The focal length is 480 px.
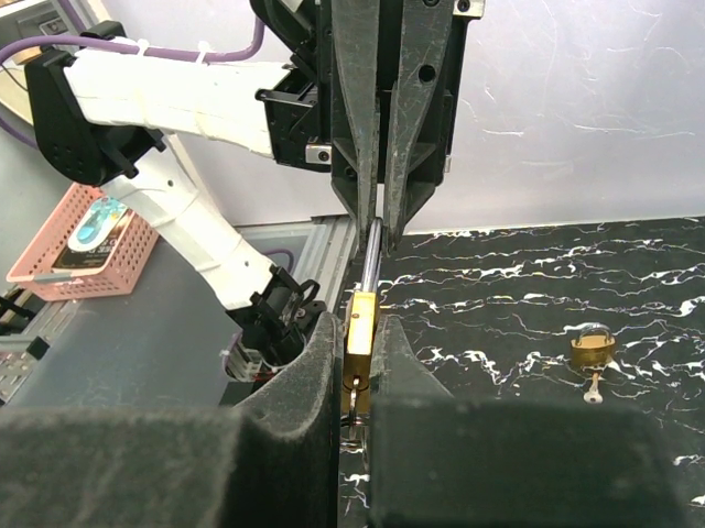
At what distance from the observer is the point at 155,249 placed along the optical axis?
0.982 metres

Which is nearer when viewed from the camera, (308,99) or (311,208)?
(308,99)

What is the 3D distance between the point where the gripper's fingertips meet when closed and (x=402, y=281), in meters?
0.591

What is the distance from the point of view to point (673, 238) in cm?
65.2

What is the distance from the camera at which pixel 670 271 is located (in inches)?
24.13

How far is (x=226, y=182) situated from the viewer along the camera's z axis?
0.893 meters

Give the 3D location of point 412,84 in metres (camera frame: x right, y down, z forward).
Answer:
(0.027, -0.079, 0.209)

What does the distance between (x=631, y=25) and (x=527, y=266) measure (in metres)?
0.336

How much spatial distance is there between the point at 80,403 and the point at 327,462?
79.7cm

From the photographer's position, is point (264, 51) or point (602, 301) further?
point (264, 51)

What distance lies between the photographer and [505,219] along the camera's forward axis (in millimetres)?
778

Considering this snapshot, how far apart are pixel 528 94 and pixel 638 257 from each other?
279 millimetres

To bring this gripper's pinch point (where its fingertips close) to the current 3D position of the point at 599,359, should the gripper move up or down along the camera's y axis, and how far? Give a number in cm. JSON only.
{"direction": "down", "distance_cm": 9.2}

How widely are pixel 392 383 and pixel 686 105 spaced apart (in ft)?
2.388

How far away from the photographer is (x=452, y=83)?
244mm

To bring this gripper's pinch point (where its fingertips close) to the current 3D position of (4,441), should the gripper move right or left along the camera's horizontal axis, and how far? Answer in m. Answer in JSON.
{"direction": "left", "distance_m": 0.027}

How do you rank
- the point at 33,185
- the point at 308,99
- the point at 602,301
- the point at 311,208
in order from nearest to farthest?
1. the point at 308,99
2. the point at 602,301
3. the point at 311,208
4. the point at 33,185

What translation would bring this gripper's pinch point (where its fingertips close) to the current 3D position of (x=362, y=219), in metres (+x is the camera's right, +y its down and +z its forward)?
(0.001, -0.037, 0.047)

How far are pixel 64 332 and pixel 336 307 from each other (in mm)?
497

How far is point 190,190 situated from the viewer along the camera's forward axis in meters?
0.524

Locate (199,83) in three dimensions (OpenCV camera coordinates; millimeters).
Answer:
(-117, -140, 378)

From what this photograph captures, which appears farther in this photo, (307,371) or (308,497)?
(307,371)

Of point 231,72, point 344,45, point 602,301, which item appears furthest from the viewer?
point 602,301

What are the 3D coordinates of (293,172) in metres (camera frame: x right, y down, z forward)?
(-0.101, -0.160, 0.843)

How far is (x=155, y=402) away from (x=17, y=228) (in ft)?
6.883

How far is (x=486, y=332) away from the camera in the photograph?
62.4 cm

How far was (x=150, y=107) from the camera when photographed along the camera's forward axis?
1.321ft
